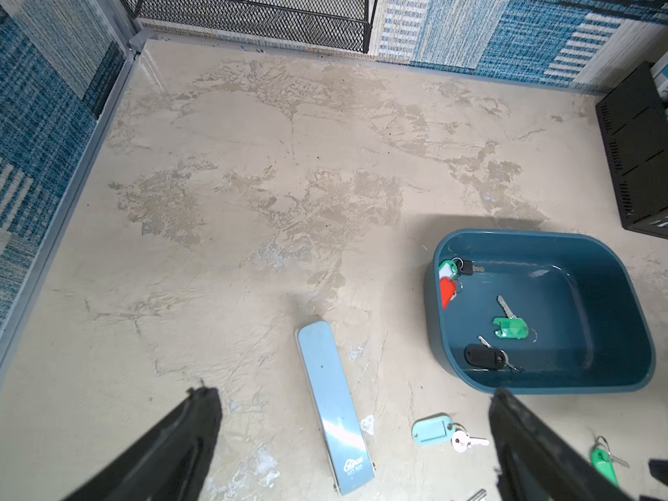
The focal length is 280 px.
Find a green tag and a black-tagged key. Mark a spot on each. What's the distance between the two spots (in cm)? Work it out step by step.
Green tag: pixel (513, 329), depth ≈ 35.4 cm
Black-tagged key: pixel (482, 357), depth ≈ 33.9 cm
Offset across the image ≈ 5.3 cm
Depth offset = 35.4 - 33.9 = 1.5 cm
Distance = √(offset across the image² + depth offset²) = √(5.3² + 1.5²) = 5.5 cm
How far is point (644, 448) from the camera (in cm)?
32.8
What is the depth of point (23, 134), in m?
0.341
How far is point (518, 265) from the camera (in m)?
0.391
